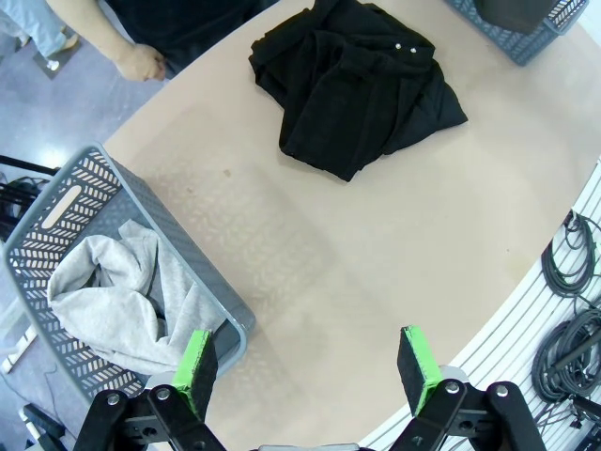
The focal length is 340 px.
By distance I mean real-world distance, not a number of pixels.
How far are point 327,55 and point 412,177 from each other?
0.200m

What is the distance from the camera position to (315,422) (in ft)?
1.370

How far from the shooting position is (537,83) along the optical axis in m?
0.465

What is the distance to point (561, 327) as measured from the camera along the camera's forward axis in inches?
21.30

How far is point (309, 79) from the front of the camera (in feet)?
1.340

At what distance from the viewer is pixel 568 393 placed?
0.498 metres

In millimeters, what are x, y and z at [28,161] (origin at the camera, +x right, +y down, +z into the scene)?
(-1512, -369, 1442)

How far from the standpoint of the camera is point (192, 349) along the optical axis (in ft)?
0.396

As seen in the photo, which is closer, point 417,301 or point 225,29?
point 417,301

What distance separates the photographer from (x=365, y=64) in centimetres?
36.8

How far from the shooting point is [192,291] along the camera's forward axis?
1.251 feet

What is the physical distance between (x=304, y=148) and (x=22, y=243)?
40.5 cm

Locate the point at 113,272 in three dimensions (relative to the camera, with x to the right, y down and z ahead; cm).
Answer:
(-23.7, 5.8, 38.5)

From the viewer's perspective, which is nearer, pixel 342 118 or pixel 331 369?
pixel 342 118

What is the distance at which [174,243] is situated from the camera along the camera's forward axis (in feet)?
1.116

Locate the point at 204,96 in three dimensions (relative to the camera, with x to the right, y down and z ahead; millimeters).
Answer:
(-145, -199, 478)

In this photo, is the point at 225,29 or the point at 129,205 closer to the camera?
the point at 129,205

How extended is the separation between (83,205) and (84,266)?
0.099 m

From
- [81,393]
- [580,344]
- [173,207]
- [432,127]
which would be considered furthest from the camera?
[580,344]

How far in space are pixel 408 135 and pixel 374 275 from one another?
19.2cm

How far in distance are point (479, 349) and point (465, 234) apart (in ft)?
0.883

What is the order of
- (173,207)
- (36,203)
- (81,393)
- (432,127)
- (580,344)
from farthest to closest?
(580,344)
(173,207)
(432,127)
(36,203)
(81,393)

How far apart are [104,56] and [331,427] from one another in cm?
197.1
